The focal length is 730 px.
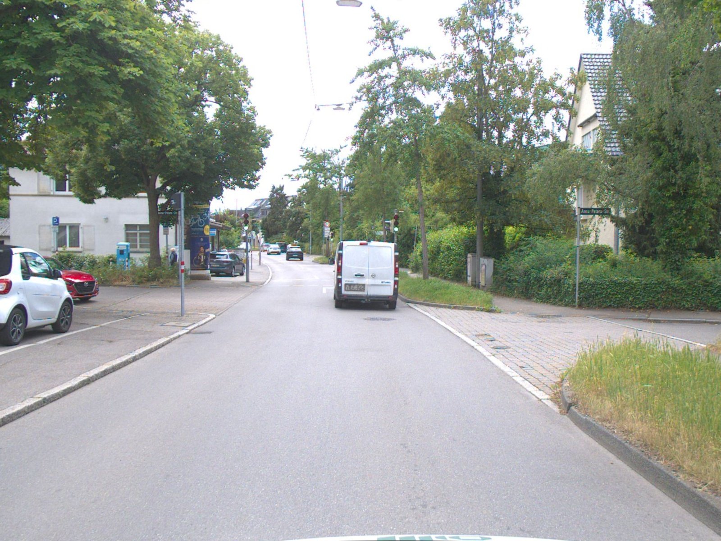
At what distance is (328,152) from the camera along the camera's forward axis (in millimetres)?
77658

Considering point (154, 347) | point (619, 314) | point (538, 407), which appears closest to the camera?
point (538, 407)

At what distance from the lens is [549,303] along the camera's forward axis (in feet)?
76.2

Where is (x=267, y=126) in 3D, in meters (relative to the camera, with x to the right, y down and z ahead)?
(-4.15, -6.13, 32.82)

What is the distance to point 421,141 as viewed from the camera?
26.3m

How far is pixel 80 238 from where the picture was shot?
43.2 metres

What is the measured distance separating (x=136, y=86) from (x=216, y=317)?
583 cm

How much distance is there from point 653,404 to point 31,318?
1041cm

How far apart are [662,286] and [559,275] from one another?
3591mm

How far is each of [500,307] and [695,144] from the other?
6.84 meters

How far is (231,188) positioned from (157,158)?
4290mm

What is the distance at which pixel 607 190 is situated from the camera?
854 inches

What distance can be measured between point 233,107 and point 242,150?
186cm

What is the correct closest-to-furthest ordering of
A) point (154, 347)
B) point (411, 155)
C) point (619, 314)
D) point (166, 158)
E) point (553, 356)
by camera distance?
point (553, 356)
point (154, 347)
point (619, 314)
point (411, 155)
point (166, 158)

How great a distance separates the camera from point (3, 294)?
39.1ft

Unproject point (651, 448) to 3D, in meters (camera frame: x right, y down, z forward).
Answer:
(2.19, 1.27, 5.37)

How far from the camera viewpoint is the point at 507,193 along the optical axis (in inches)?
1323

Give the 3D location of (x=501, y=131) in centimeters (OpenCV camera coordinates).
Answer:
(642, -601, 3281)

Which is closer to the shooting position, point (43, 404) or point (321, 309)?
point (43, 404)

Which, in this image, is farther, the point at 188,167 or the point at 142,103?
the point at 188,167

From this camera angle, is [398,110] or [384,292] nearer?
[384,292]

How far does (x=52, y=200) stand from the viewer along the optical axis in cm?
4280

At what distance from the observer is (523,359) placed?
36.6ft
